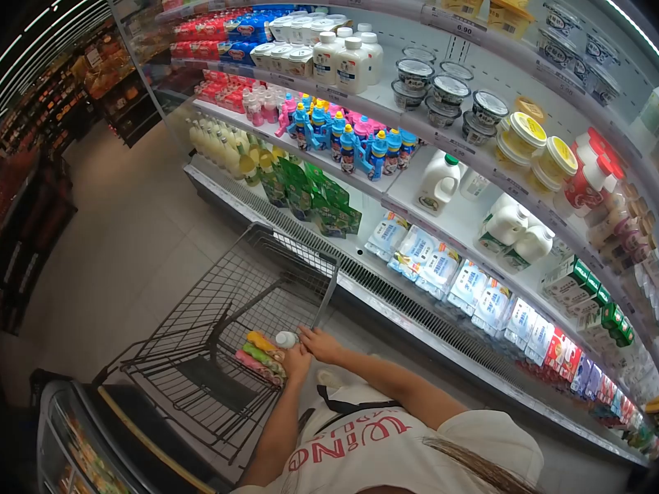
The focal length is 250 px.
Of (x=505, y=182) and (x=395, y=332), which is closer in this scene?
(x=505, y=182)

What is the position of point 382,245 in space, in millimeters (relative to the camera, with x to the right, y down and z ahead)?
(222, -5, 1053)

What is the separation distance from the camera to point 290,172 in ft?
3.60

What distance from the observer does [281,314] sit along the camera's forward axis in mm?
1032

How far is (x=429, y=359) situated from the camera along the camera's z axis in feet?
3.68

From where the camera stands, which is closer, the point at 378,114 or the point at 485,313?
the point at 378,114

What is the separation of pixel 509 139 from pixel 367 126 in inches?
17.45

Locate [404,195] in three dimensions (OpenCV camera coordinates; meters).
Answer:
(0.250, -0.174, 0.813)

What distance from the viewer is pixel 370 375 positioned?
461mm

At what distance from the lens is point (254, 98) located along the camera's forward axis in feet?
2.83

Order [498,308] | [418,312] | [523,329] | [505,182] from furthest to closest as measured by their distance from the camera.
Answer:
[418,312] → [498,308] → [523,329] → [505,182]

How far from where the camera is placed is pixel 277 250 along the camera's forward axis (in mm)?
1049

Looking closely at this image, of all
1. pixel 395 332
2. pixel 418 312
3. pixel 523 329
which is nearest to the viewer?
pixel 523 329

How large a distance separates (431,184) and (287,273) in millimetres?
706

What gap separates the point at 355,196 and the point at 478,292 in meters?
0.72

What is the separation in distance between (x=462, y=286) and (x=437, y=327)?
23.8cm

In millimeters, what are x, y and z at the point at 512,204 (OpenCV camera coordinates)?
(499, -117, 552)

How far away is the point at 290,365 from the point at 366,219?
0.75 m

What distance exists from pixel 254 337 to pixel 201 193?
1182mm

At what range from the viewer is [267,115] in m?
0.95

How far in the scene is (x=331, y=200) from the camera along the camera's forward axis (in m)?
1.06

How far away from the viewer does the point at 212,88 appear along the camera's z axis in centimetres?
102.2

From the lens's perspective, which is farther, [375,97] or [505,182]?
[375,97]
